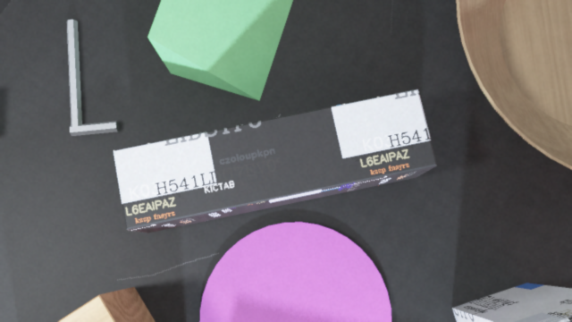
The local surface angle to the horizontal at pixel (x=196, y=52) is 46 deg.
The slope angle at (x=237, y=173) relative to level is 0 deg.
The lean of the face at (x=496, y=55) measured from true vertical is 49 deg.
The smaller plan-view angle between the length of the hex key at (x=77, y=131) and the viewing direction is 6 deg.
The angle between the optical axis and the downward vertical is 9 deg.
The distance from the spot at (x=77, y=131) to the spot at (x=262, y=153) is 0.110 meters.
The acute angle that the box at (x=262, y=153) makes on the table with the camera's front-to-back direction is 78 deg.
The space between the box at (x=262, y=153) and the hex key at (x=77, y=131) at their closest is 0.021 meters.
